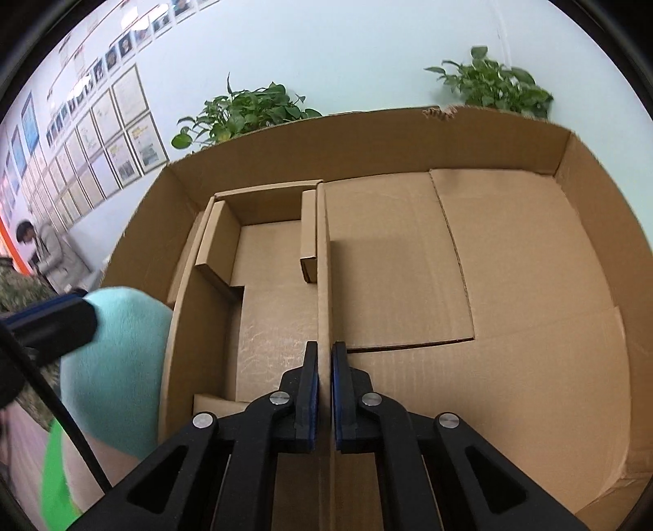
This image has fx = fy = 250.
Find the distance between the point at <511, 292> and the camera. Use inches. 5.3 in
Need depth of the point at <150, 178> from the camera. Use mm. 1063 mm
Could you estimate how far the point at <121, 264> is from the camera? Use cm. 14.8 cm
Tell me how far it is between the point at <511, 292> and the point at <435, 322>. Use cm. 6.2 cm
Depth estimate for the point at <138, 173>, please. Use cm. 104.3 cm
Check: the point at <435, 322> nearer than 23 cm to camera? yes
